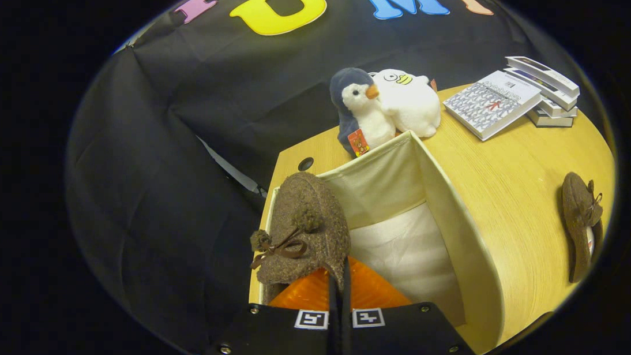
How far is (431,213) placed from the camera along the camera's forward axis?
258 millimetres

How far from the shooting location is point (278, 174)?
1.984 feet

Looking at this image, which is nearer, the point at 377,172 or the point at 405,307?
the point at 405,307

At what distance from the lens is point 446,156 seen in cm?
30.3

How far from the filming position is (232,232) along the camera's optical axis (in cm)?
66.4

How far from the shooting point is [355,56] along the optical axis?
459 mm

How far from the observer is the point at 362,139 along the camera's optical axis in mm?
334

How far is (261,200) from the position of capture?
0.882m

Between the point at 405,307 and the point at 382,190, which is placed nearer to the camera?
the point at 405,307

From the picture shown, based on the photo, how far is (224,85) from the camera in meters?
0.518

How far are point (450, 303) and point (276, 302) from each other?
0.256 m

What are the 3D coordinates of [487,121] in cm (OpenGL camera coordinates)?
(34.6, 13.9, -23.7)

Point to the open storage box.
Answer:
(462,231)

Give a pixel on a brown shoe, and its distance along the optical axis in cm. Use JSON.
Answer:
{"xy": [306, 231], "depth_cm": 13.7}

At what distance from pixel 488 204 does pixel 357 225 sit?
23.9 cm

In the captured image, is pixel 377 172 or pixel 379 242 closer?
pixel 377 172

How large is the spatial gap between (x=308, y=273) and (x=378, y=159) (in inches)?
5.95

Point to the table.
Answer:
(519, 191)

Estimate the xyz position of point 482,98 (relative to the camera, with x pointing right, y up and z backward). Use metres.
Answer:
(0.384, 0.225, -0.260)

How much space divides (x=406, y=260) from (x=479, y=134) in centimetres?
31.9
